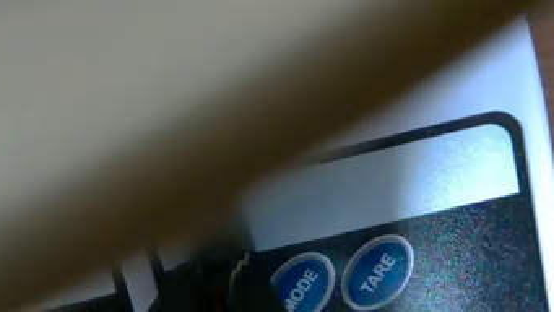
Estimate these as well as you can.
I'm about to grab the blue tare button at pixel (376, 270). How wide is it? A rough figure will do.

about 15 mm

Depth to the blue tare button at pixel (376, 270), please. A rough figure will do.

about 93 mm

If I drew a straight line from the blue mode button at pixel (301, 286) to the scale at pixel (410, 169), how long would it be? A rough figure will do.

about 28 mm

